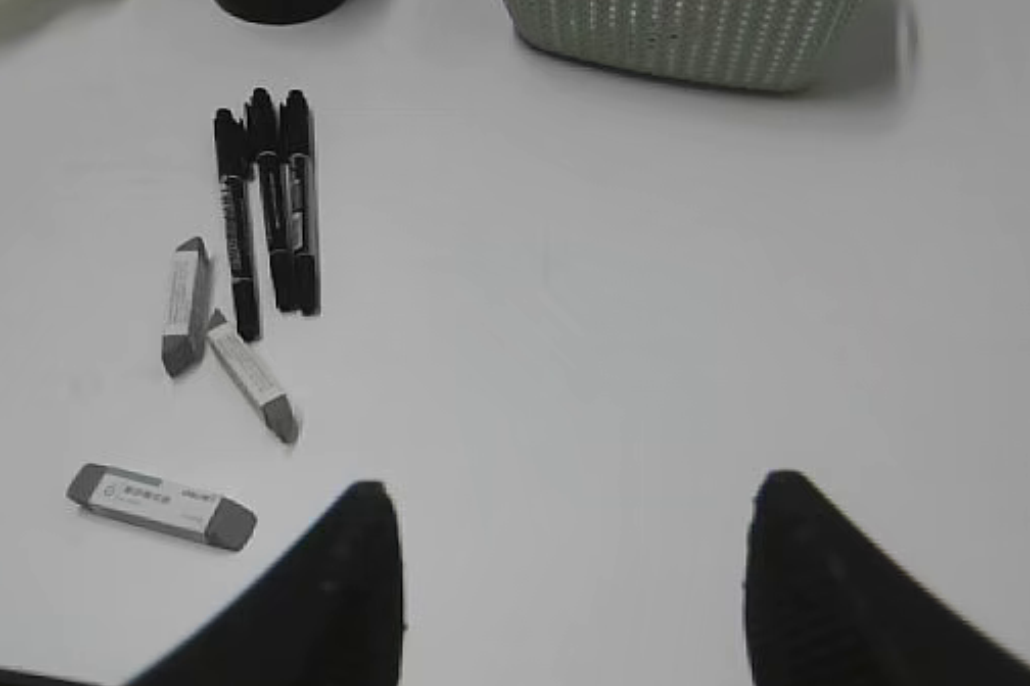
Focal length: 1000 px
<question>Swinging the camera left or right would put the eraser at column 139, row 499 farther from the centre of view. Which is it?
A) left
B) right</question>
<answer>B</answer>
<question>With columns numbered from the right edge, is the column shift that would bring the eraser to the centre negative or positive?
A) positive
B) negative</question>
<answer>B</answer>
